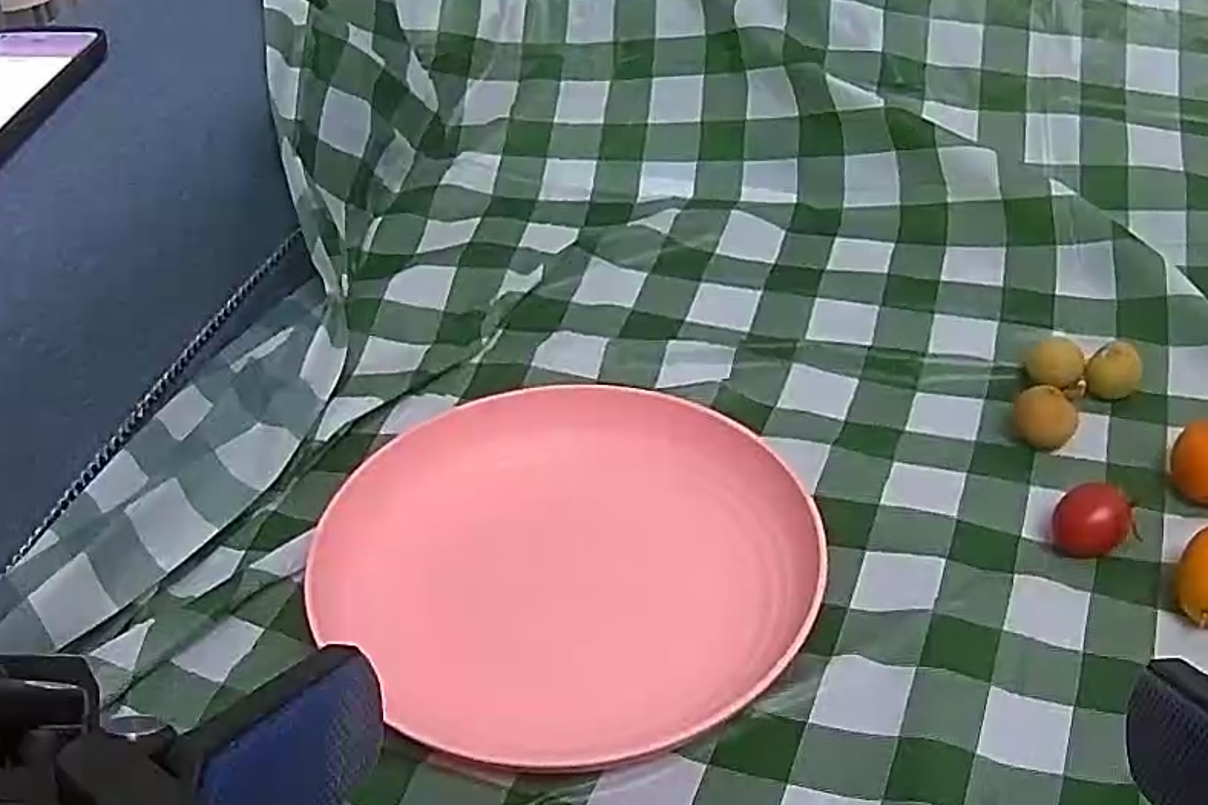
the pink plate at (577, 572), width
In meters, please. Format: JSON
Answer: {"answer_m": 0.194}
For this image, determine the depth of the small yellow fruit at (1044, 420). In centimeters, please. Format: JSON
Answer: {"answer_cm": 49.9}
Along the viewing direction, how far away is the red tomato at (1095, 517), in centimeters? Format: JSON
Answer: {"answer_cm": 44.4}
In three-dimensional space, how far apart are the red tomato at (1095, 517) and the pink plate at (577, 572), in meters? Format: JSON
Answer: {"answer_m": 0.206}
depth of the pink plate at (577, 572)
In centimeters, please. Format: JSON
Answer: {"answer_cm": 43.7}
